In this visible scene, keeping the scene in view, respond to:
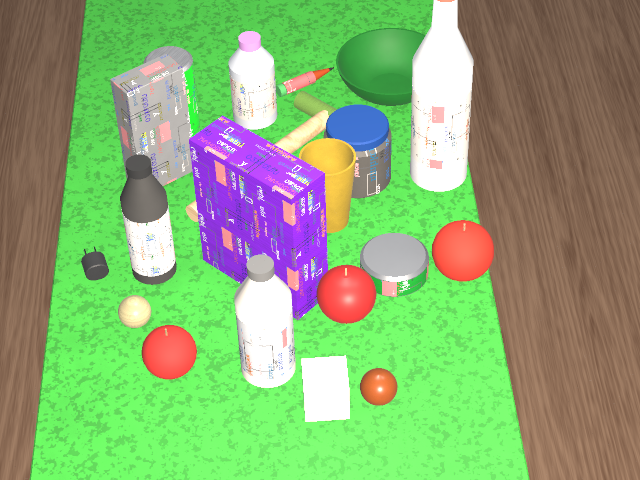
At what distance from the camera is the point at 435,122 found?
1.785 metres

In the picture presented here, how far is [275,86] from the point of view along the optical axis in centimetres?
195.2

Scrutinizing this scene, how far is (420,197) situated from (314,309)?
0.794ft

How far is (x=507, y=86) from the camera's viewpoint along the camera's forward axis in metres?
3.332

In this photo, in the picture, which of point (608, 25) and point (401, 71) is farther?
point (608, 25)

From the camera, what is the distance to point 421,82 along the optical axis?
1755 mm

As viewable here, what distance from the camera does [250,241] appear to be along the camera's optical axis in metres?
1.679

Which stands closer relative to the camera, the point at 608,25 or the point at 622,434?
the point at 622,434

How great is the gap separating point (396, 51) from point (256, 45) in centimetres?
25.5

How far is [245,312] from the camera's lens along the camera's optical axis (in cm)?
155.4

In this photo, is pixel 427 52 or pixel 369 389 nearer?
pixel 369 389

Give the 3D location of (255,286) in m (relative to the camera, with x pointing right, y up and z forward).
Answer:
(-0.071, -0.051, 1.542)

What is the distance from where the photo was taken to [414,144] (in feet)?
6.026

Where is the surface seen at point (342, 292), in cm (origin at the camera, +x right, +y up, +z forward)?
(2.6, -6.2, 165.6)

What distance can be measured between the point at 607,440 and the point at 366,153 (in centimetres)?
102.4

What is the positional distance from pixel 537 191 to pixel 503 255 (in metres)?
0.215

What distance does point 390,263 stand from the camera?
1723 millimetres
